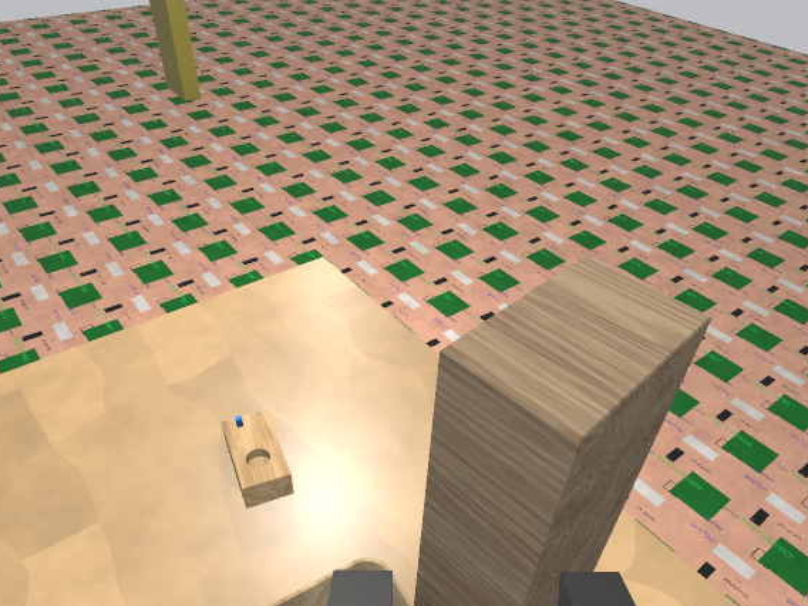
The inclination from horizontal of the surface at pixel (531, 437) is 90°.
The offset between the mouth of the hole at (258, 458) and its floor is 8 millimeters.
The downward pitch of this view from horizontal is 37°.
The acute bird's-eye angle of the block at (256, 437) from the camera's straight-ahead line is 26°.
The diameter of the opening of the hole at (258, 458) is 17 millimeters.
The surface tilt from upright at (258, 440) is 90°.
